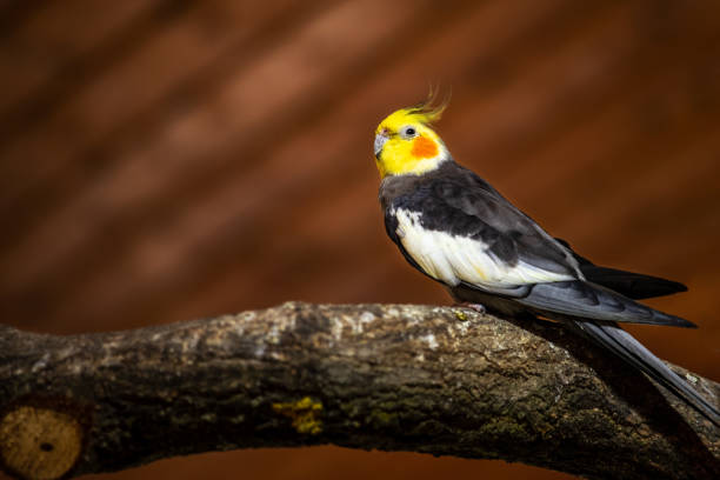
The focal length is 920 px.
Set the gripper width for the bird near (508, 251): how wide is it? Answer: 2.7 inches
